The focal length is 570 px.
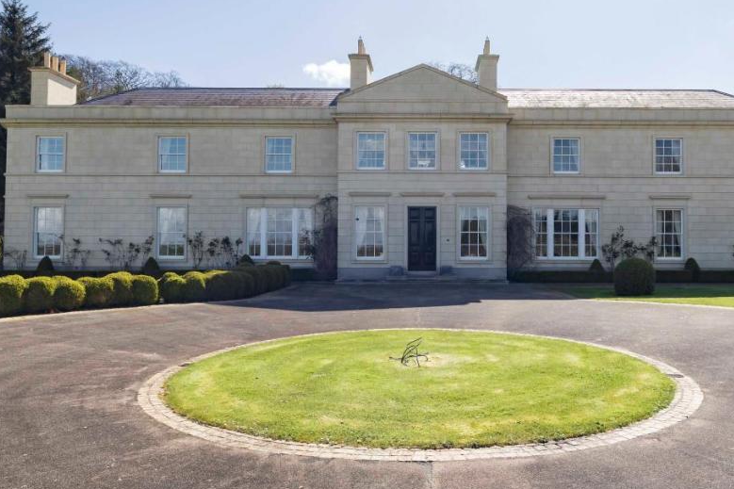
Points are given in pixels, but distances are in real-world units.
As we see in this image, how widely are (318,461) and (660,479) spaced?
136 inches

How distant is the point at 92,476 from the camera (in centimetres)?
614

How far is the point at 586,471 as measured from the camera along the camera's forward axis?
5675mm

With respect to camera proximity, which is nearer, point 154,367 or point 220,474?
point 220,474

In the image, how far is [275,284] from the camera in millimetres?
23269

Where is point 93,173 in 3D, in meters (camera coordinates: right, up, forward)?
(-12.98, 3.48, 29.32)

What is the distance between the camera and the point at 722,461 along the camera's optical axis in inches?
228

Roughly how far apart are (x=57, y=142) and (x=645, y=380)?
96.4 feet

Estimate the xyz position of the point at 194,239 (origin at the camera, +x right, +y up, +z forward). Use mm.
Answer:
(-8028, 283, 28479)

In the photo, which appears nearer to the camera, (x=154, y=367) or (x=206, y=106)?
(x=154, y=367)

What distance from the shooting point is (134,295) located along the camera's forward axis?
18623 mm

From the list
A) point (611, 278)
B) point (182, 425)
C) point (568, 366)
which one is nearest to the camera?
point (182, 425)

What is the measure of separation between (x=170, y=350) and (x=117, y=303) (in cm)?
731

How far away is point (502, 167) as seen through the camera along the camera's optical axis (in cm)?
2571

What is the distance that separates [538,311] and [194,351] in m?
9.63

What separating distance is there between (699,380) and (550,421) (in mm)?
3589

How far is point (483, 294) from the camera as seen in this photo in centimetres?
2122

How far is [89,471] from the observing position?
6.26 meters

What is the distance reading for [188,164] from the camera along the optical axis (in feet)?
94.8

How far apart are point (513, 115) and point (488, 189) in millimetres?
4086

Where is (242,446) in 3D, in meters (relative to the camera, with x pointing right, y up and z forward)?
(-1.34, -2.23, 6.72)

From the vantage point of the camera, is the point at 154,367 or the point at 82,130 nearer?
the point at 154,367

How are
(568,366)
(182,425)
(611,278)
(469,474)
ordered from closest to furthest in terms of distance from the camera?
(469,474)
(182,425)
(568,366)
(611,278)
